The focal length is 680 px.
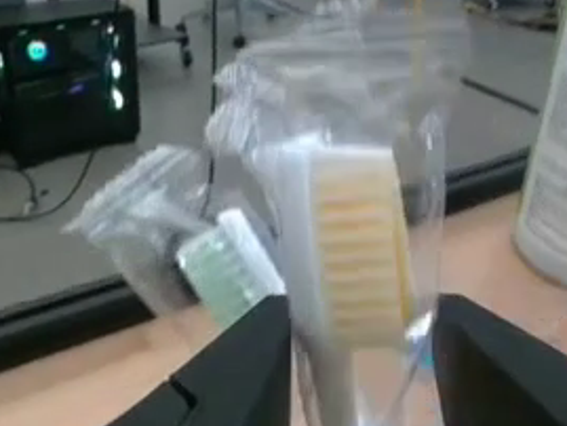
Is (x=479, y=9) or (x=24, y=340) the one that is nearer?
(x=24, y=340)

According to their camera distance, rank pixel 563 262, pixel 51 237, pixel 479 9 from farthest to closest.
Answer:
pixel 479 9, pixel 51 237, pixel 563 262

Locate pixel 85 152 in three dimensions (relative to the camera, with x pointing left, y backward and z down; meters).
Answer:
(0.689, -2.389, -0.210)

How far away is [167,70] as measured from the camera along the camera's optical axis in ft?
10.27

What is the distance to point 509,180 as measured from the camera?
0.46m

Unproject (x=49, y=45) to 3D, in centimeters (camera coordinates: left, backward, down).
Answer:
(74.9, -218.9, -53.8)

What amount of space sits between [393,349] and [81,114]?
7.739ft

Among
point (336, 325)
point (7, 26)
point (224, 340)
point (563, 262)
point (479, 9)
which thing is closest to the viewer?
point (224, 340)

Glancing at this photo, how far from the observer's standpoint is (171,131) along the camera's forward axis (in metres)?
2.56

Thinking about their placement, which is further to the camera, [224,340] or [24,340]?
[24,340]

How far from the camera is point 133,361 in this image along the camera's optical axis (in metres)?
0.32

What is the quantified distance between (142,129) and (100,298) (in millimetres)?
2317

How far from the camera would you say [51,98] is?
7.386 ft

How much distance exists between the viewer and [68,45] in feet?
7.27

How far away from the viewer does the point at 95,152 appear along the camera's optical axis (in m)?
2.39

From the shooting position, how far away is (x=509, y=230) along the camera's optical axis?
0.42m

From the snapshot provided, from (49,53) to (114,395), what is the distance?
2104 millimetres

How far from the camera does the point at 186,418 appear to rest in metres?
0.07

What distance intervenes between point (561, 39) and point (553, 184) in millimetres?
76

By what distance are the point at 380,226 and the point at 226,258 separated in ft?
0.12

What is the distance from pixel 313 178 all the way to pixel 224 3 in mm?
4018

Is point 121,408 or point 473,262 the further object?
point 473,262

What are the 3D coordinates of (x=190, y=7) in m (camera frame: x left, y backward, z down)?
(0.509, -3.754, -1.135)
